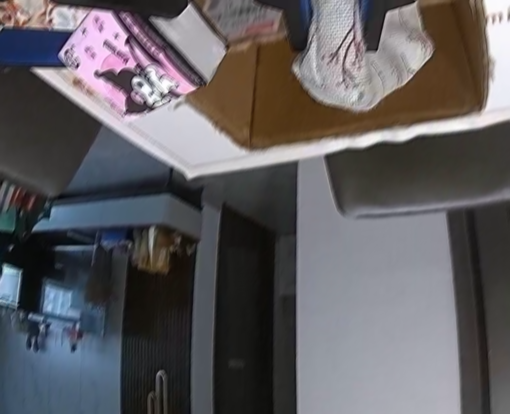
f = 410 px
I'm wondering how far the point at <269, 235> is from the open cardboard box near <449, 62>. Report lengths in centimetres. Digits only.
352.3
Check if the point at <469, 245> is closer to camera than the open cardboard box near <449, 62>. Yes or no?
No
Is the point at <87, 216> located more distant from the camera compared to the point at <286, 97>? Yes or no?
Yes
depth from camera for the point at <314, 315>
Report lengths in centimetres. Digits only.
146.7
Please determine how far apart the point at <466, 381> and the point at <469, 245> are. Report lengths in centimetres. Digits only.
48.5
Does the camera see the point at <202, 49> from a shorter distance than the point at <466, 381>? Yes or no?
Yes
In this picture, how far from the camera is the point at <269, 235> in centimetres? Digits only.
382.1
